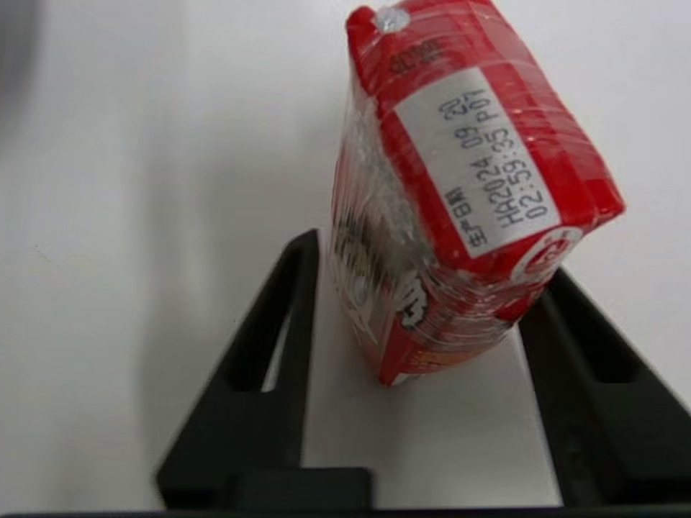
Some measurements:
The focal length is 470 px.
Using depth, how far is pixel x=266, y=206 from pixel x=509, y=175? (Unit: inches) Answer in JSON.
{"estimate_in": 4.3}
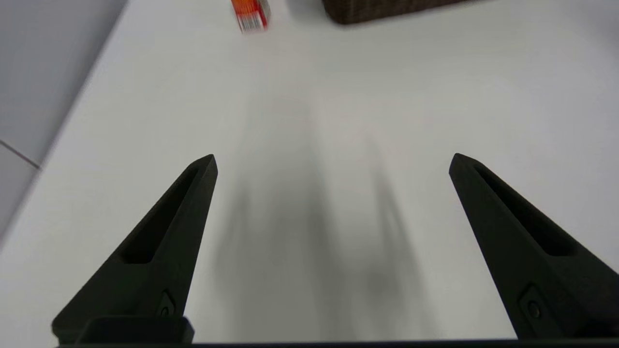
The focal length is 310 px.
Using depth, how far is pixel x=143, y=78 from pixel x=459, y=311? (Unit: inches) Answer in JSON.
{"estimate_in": 15.3}
